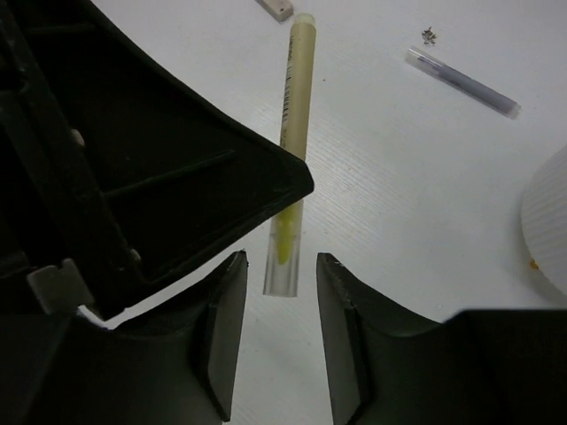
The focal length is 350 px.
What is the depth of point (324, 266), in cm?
12.4
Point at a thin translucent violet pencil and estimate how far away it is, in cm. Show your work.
Location: (461, 82)
Opposite edges: (407, 53), (517, 112)
Span in the image = sqrt((517 - 407)^2 + (112 - 53)^2) = 125 px
Actual span: about 12.1 cm
Distance from the camera = focal length * actual span / span in the image = 350 * 12.1 / 125 = 33.9 cm
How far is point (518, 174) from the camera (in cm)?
31.0
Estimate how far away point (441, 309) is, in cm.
28.8
